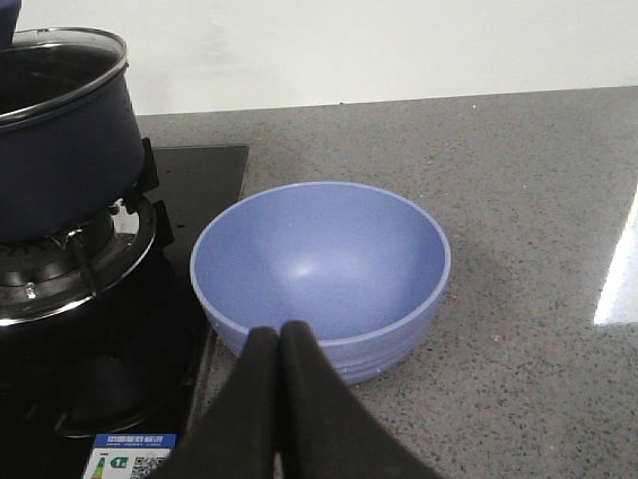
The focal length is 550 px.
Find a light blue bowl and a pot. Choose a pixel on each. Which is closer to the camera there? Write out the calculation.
Light blue bowl: at (346, 258), depth ≈ 40.1 cm
Pot: at (29, 147), depth ≈ 33.8 cm
Compare the depths: 33.8 < 40.1
Answer: pot
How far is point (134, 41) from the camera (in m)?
0.637
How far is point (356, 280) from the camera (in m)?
0.390
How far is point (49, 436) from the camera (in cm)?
31.8
